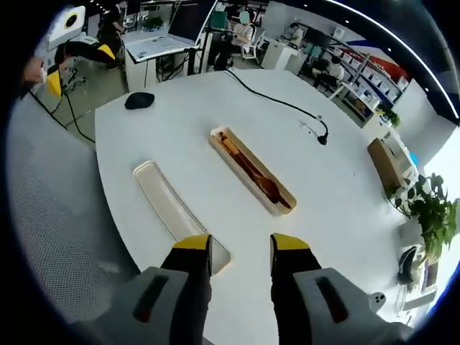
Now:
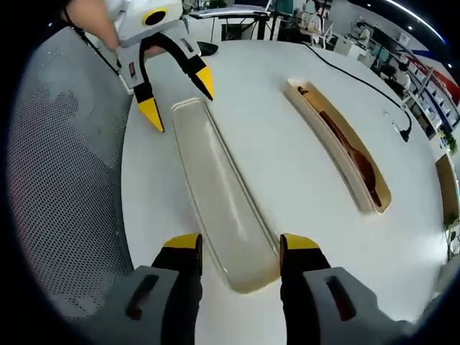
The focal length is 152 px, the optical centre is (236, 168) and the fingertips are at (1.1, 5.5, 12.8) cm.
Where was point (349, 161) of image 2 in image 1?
[256, 187]
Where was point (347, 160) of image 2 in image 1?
[254, 187]
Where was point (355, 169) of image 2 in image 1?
[260, 191]
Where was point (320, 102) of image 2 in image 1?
[235, 145]
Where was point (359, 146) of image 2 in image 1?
[266, 173]
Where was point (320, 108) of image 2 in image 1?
[236, 151]
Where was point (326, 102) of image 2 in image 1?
[241, 144]
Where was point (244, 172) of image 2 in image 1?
[192, 210]
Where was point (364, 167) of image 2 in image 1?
[270, 187]
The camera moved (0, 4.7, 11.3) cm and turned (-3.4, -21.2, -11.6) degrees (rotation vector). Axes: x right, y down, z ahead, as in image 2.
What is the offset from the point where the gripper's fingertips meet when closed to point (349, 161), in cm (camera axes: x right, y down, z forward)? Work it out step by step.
In image 1: (256, 187)
Lens distortion: too large to triangulate
Estimated depth ≈ 14.2 cm
Right of the camera ≈ 13.2 cm
Down from the camera ≈ -0.8 cm
From the fingertips = (right, down, depth) − fingertips = (13.2, -0.8, 14.2) − (1.1, 5.5, 12.8) = (12.1, -6.3, 1.4) cm
Is that point where the fingertips would close? no
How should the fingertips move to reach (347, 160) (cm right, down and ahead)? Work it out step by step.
In image 1: (254, 187)
Lens distortion: too large to triangulate
Estimated depth ≈ 14.5 cm
Right of the camera ≈ 13.1 cm
Down from the camera ≈ -0.9 cm
From the fingertips = (right, down, depth) − fingertips = (13.1, -0.9, 14.5) − (1.1, 5.5, 12.8) = (12.0, -6.4, 1.7) cm
Is that point where the fingertips would close? no
